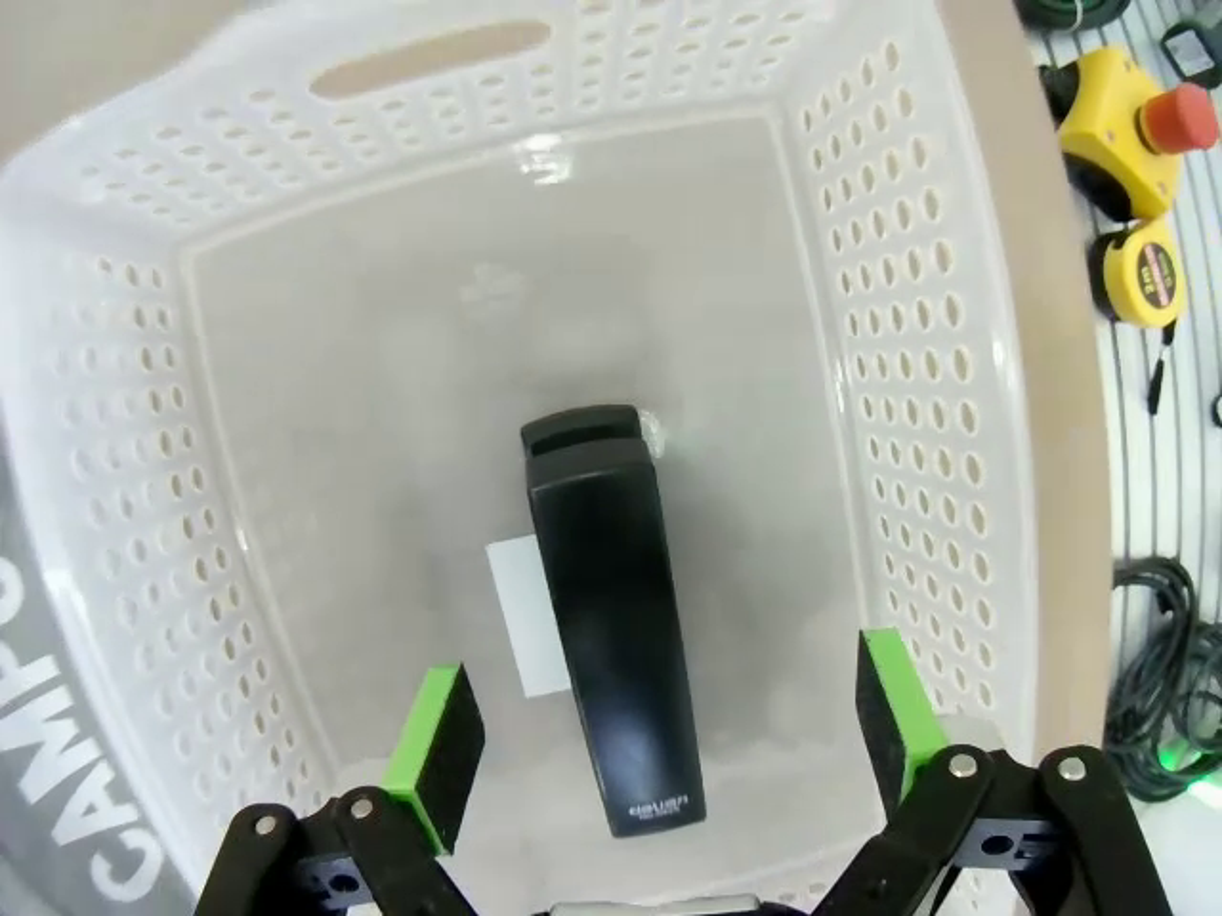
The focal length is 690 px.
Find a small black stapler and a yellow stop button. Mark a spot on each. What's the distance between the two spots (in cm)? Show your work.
Small black stapler: pixel (611, 632), depth ≈ 15.9 cm
Yellow stop button: pixel (1127, 105), depth ≈ 26.9 cm
Gap across the image ≈ 37.3 cm
Depth gap = 26.9 − 15.9 = 11.0 cm
Straight-line distance = √(gap across the image² + depth gap²) = √(37.3² + 11.0²) = 38.9 cm
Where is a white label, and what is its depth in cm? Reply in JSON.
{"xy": [518, 619], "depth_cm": 20.1}
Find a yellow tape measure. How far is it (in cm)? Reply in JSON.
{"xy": [1146, 273], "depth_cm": 30.3}
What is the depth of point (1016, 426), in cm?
12.9
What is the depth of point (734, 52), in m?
0.15
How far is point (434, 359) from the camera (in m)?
0.19
